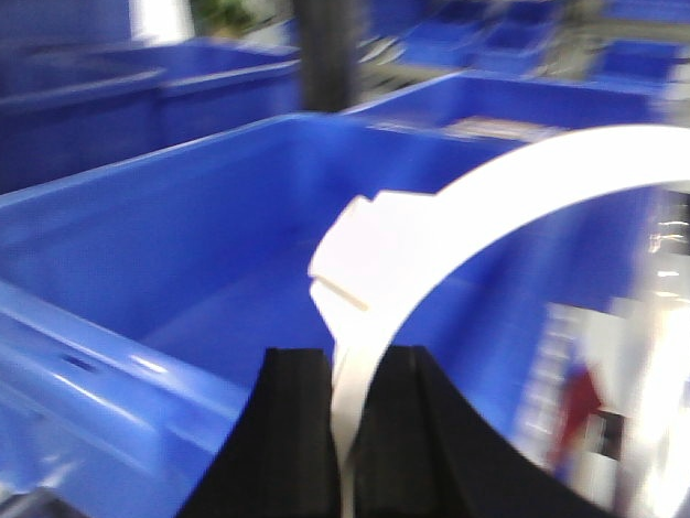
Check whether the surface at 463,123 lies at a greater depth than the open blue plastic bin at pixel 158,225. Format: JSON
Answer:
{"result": true}
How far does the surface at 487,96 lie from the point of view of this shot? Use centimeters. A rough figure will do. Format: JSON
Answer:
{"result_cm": 92}
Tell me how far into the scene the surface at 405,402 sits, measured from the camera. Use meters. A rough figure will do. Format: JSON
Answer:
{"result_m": 0.09}
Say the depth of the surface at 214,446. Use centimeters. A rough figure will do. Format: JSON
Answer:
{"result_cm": 22}
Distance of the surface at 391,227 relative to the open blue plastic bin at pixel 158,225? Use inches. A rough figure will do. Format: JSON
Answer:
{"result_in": 15}
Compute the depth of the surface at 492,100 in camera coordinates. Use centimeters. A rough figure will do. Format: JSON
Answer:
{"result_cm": 91}
